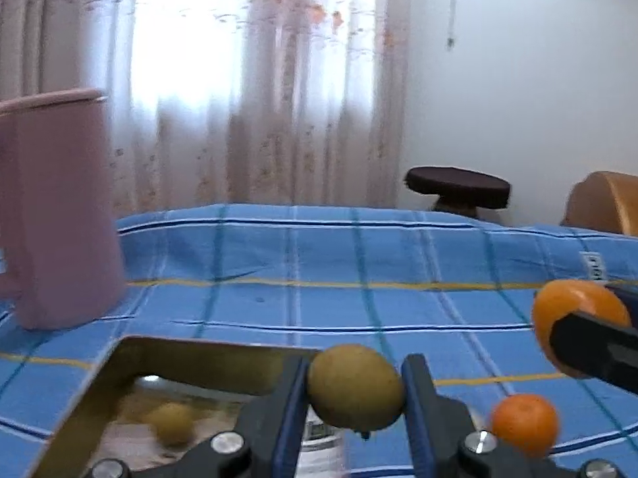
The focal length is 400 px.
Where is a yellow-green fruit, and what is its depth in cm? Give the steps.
Location: (357, 386)
Endpoints: (347, 428), (365, 346)
Apparent size = sqrt((365 - 347)^2 + (428 - 346)^2) = 84 px
True size ≈ 2.3 cm
Distance = focal length * true size / apparent size = 400 * 2.3 / 84 = 11.0 cm
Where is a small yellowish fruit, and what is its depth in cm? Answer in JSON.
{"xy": [174, 424], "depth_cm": 20.4}
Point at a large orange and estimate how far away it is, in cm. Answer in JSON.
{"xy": [577, 295], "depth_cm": 11.9}
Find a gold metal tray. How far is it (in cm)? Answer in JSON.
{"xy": [103, 382], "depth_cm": 20.5}
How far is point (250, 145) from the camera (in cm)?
136.6
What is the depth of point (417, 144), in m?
2.550
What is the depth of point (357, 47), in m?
1.906
